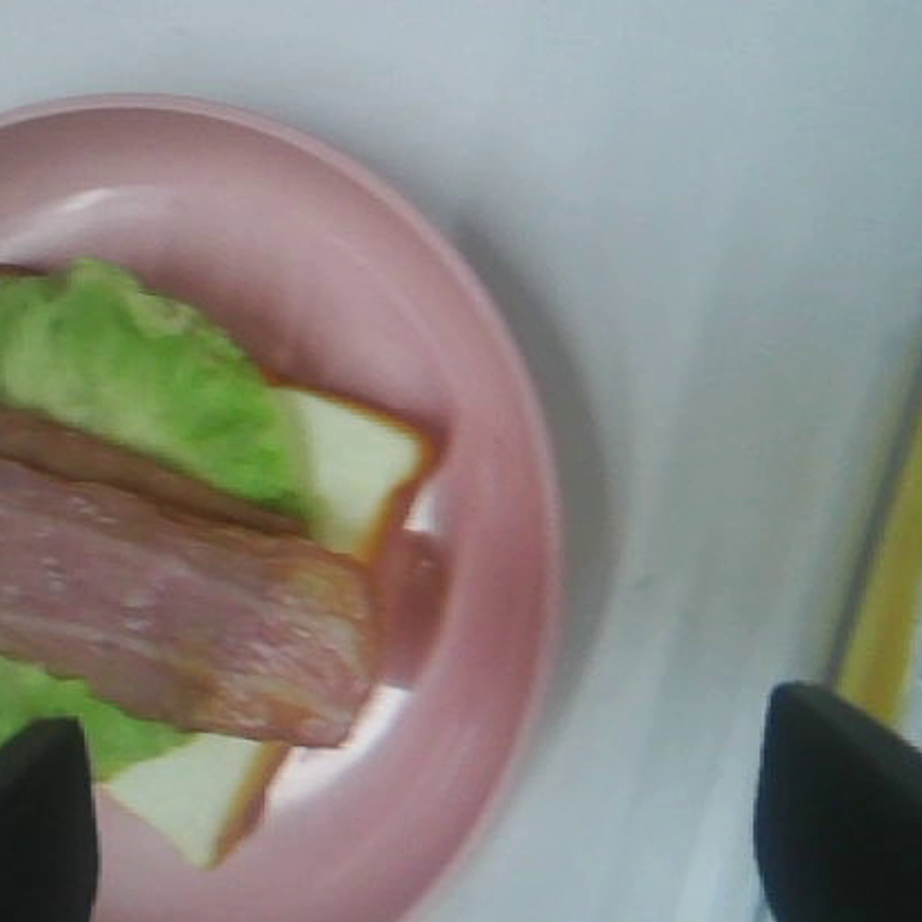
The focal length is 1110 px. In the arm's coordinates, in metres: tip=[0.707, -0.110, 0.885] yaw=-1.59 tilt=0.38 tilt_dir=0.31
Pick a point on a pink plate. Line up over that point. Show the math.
Pink plate: at (234, 212)
Going straight down, the gripper lands at: (464, 629)
Error right in the image: about -0.054 m
Error up in the image: about 0.094 m
Image right, in the arm's axes = (cos(yaw), sin(yaw)) = (cos(-1.59), sin(-1.59)) = (-0.019, -1.000)
Image up, in the arm's axes = (-sin(yaw), cos(yaw)) = (1.000, -0.019)
Move = error right * image right + error up * image up = -0.054 * (-0.019, -1.000) + 0.094 * (1.000, -0.019) = (0.095, 0.052) m
Target = tip + move = (0.707, -0.110) + (0.095, 0.052) = (0.802, -0.058) m
Length of the move = sqrt(0.095^2 + 0.052^2) = 0.108 m
Lined up before the move (within 0.02 m)? 0.108 >= 0.02, so no
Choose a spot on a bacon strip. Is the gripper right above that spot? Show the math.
Bacon strip: at (198, 623)
Going straight down, the gripper lands at: (464, 629)
Error right in the image: about -0.054 m
Error up in the image: about 0.003 m
Image right, in the arm's axes = (cos(yaw), sin(yaw)) = (cos(-1.59), sin(-1.59)) = (-0.019, -1.000)
Image up, in the arm's axes = (-sin(yaw), cos(yaw)) = (1.000, -0.019)
Move = error right * image right + error up * image up = -0.054 * (-0.019, -1.000) + 0.003 * (1.000, -0.019) = (0.004, 0.054) m
Target = tip + move = (0.707, -0.110) + (0.004, 0.054) = (0.711, -0.056) m
Length of the move = sqrt(0.004^2 + 0.054^2) = 0.054 m
Lined up (within 0.02 m)? 0.054 >= 0.02, so no
